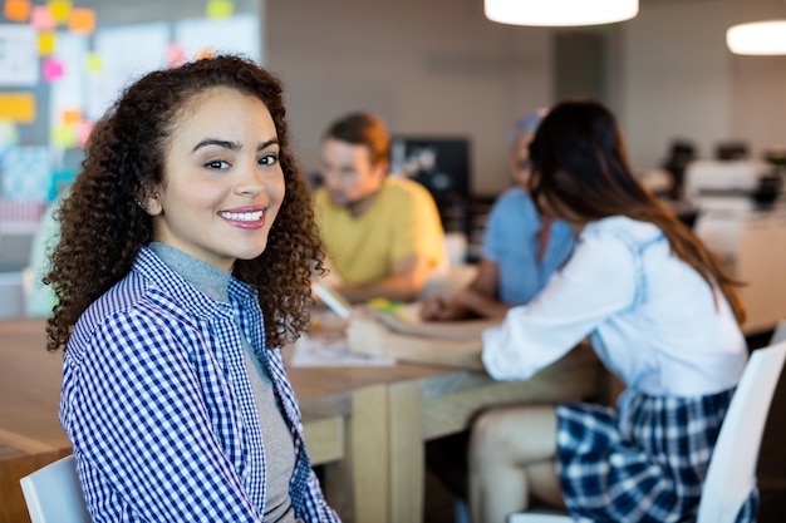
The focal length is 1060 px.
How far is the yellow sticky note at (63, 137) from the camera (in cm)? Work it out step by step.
Opposite edges: (50, 136), (75, 136)
Real size ~ 11.6 cm
Size in pixels = 75 - 50 = 25 px
Distance = focal length * real size / size in pixels = 1060 * 11.6 / 25 = 491.8 cm
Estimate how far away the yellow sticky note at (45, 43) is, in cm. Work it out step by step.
Opposite edges: (46, 30), (46, 56)
Real size ~ 11.8 cm
Size in pixels = 56 - 30 = 26 px
Distance = focal length * real size / size in pixels = 1060 * 11.8 / 26 = 481.1 cm
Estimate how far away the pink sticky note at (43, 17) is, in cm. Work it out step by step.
Opposite edges: (31, 22), (56, 22)
Real size ~ 11.6 cm
Size in pixels = 56 - 31 = 25 px
Distance = focal length * real size / size in pixels = 1060 * 11.6 / 25 = 491.8 cm
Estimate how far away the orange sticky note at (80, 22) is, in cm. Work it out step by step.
Opposite edges: (68, 20), (96, 20)
Real size ~ 13.2 cm
Size in pixels = 96 - 68 = 28 px
Distance = focal length * real size / size in pixels = 1060 * 13.2 / 28 = 499.7 cm
